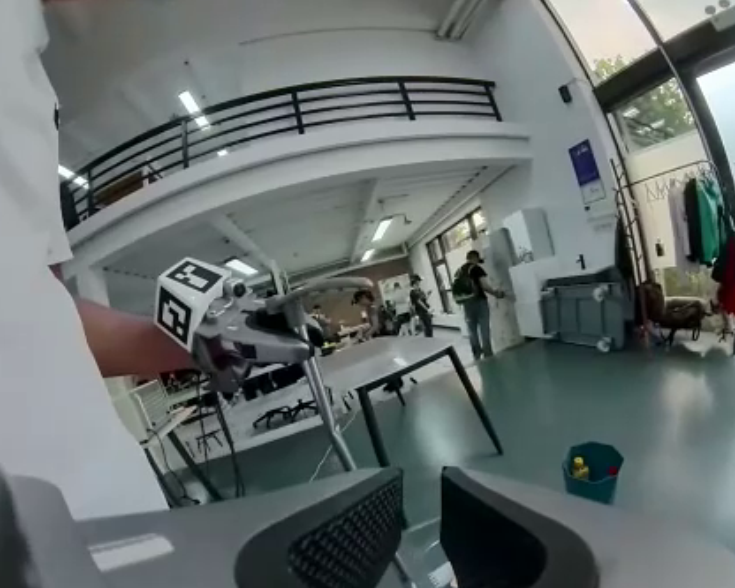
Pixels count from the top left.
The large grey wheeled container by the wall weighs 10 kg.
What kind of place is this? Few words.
Workshop-style room with a mezzanine

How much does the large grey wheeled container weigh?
The large grey wheeled container weighs 10 kg.

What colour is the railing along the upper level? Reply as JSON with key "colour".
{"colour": "black"}

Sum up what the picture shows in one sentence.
A wrist or gripper camera view of a high-ceilinged indoor space, with another gripper-like device carrying black and white markers, a table, people in the background and clothes on a rack.

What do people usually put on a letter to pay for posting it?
A postage stamp

Check whether the distance from the camera to the spot at pixel (440, 244) exceeds 2 m.
yes

